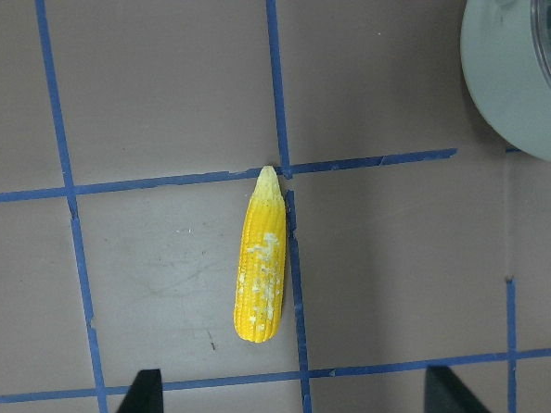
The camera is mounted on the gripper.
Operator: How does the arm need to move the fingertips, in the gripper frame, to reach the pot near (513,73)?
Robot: 7.9 in to the right, then 6.4 in up, then 8.4 in forward
